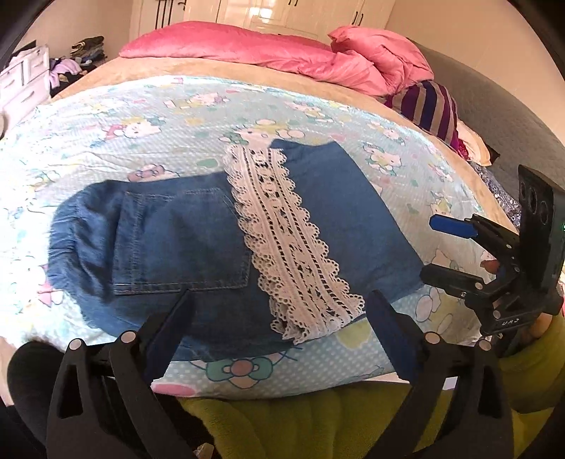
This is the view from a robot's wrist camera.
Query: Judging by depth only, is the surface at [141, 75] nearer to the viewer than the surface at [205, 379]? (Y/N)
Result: N
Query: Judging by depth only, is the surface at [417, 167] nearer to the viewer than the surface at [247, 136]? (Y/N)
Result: N
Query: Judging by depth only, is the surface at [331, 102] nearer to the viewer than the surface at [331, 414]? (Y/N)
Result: N
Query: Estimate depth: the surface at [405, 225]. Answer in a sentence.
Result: The photo places the surface at [405, 225] at a depth of 10.2 inches.
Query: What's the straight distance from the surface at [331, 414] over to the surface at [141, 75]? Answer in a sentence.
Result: The straight-line distance between the surface at [331, 414] and the surface at [141, 75] is 35.6 inches.
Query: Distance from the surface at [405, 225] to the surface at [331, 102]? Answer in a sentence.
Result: Going straight from the surface at [331, 102] to the surface at [405, 225] covers 16.7 inches.
